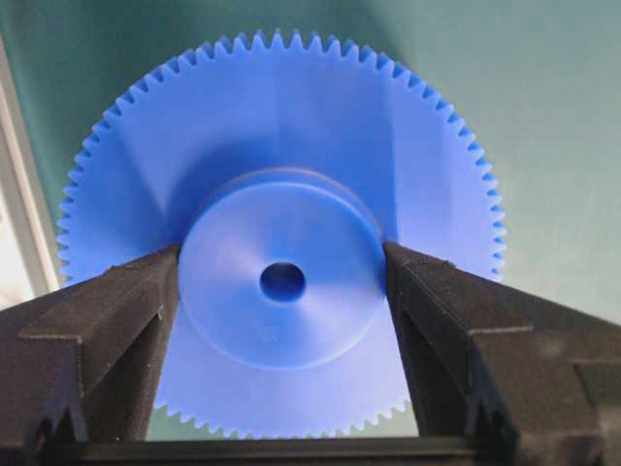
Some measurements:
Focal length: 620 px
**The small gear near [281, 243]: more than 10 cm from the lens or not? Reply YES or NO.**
YES.

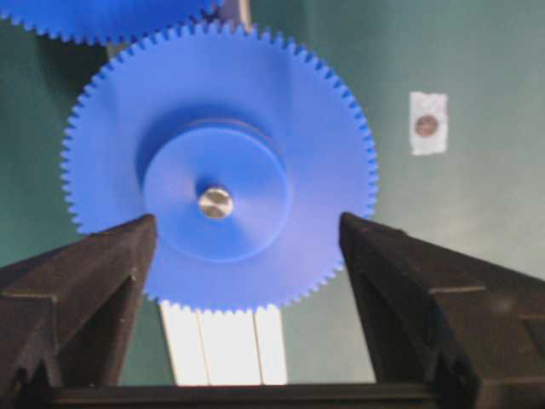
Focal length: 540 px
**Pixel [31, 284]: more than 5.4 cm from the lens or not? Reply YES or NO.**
YES.

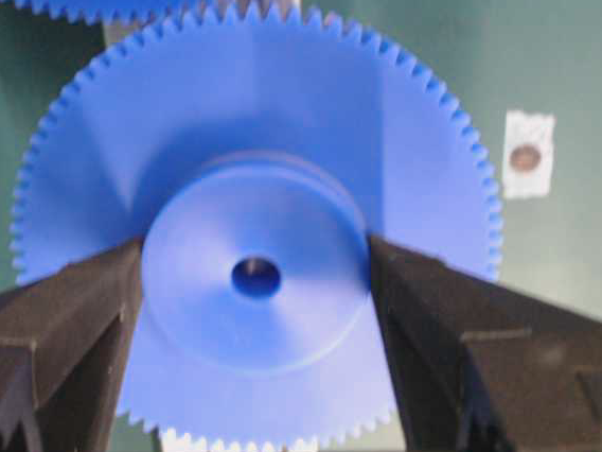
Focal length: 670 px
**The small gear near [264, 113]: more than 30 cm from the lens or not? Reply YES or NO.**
NO.

